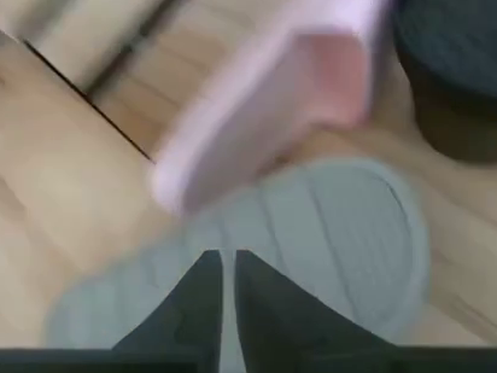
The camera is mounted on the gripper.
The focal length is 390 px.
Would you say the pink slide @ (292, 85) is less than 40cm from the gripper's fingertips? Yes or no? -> Yes.
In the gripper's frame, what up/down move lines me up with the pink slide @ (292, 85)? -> Up: 3.4cm.
